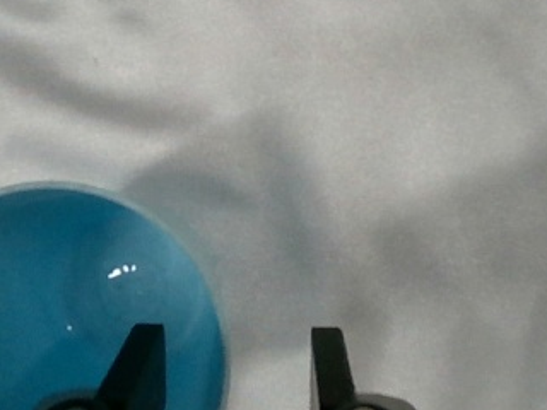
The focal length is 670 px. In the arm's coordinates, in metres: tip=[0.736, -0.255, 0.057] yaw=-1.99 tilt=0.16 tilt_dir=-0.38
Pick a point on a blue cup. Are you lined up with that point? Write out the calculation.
Blue cup: pixel (17, 313)
Where the gripper would land: (247, 331)
Offset right in the picture ~ -0.067 m
Offset up in the picture ~ 0.012 m
Picture right, in the arm's axes = (cos(yaw), sin(yaw)) = (cos(-1.99), sin(-1.99)) = (-0.407, -0.913)
Picture up, in the arm's axes = (-sin(yaw), cos(yaw)) = (0.913, -0.407)
Move = offset right * picture right + offset up * picture up = -0.067 * (-0.407, -0.913) + 0.012 * (0.913, -0.407) = (0.038, 0.056) m
Target = tip + move = (0.736, -0.255) + (0.038, 0.056) = (0.774, -0.199) m
Length of the move = sqrt(0.038**2 + 0.056**2) = 0.068 m
Lined up (within 0.02 m)? 0.068 >= 0.02, so no
